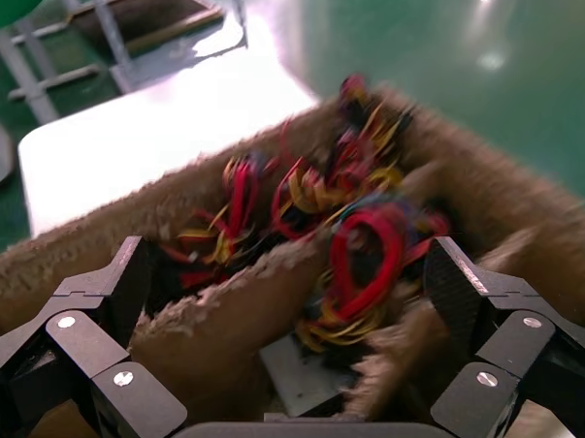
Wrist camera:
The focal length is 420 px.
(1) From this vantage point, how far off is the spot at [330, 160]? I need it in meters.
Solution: Looks like 0.321 m.
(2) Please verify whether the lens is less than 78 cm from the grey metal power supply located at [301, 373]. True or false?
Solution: true
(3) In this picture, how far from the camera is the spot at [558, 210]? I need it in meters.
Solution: I'd say 0.281 m.
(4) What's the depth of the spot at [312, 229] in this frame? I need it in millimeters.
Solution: I'd estimate 327 mm.
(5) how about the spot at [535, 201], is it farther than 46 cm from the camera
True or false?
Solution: false
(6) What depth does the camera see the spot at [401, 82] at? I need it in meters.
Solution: Approximately 2.031 m.
